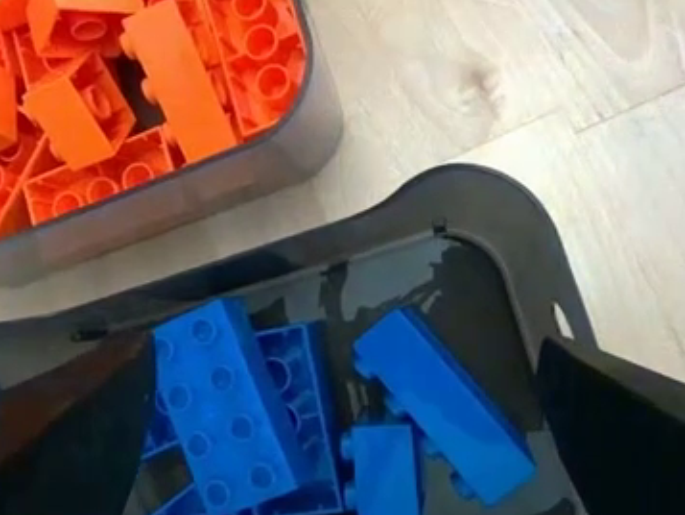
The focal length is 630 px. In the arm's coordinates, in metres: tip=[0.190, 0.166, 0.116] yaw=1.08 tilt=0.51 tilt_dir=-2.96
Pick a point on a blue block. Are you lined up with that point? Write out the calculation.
Blue block: pixel (401, 358)
Going straight down, the gripper lands at: (440, 310)
Error right in the picture ≈ -0.009 m
Error up in the picture ≈ -0.014 m
Picture right, in the arm's axes = (cos(yaw), sin(yaw)) = (cos(1.08), sin(1.08)) = (0.471, 0.882)
Picture up, in the arm's axes = (-sin(yaw), cos(yaw)) = (-0.882, 0.471)
Move = error right × picture right + error up × picture up = -0.009 × (0.471, 0.882) + (-0.014) × (-0.882, 0.471) = (0.008, -0.015) m
Target = tip + move = (0.190, 0.166) + (0.008, -0.015) = (0.198, 0.151) m
Distance to move = √(0.008² + (-0.015)²) = 0.017 m
Lined up (within 0.02 m)? 0.017 < 0.02, so yes
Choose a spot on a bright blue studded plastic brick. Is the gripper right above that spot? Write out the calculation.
Bright blue studded plastic brick: pixel (384, 496)
Going straight down, the gripper lands at: (440, 310)
Error right in the picture ≈ -0.013 m
Error up in the picture ≈ -0.058 m
Picture right, in the arm's axes = (cos(yaw), sin(yaw)) = (cos(1.08), sin(1.08)) = (0.471, 0.882)
Picture up, in the arm's axes = (-sin(yaw), cos(yaw)) = (-0.882, 0.471)
Move = error right × picture right + error up × picture up = -0.013 × (0.471, 0.882) + (-0.058) × (-0.882, 0.471) = (0.045, -0.039) m
Target = tip + move = (0.190, 0.166) + (0.045, -0.039) = (0.235, 0.127) m
Distance to move = √(0.045² + (-0.039)²) = 0.060 m
Lined up (within 0.02 m)? 0.060 ≥ 0.02, so no
